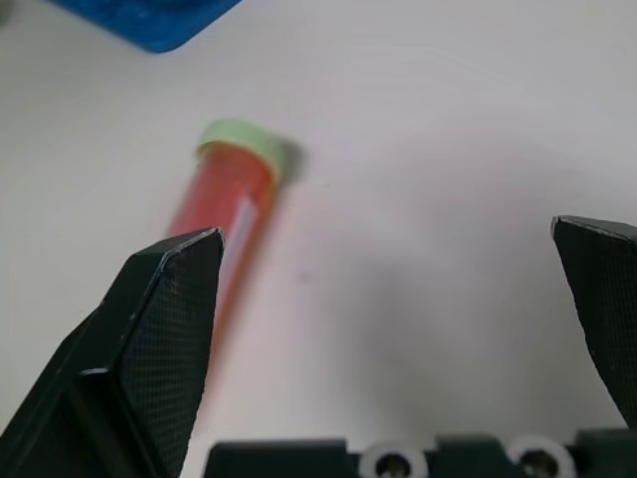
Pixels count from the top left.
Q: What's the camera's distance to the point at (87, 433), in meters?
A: 0.062
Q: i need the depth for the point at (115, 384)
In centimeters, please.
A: 6.2
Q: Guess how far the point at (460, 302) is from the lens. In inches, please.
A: 6.4
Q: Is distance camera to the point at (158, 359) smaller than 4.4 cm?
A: no
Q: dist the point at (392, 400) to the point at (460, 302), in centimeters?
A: 3.8
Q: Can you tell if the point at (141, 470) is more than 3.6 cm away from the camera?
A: yes
